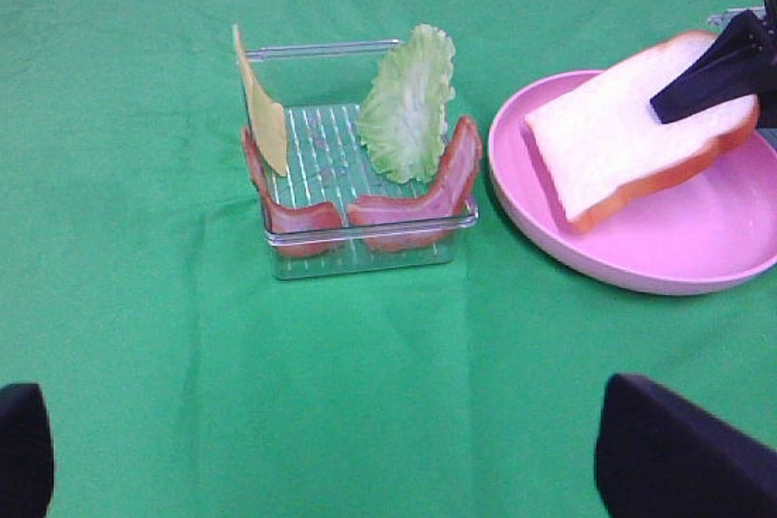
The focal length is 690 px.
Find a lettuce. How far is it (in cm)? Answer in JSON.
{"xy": [402, 126], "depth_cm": 49.6}
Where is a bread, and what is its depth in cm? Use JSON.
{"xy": [605, 147], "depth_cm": 46.7}
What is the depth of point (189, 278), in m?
0.45
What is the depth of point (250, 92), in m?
0.47
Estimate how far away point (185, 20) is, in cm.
63.1
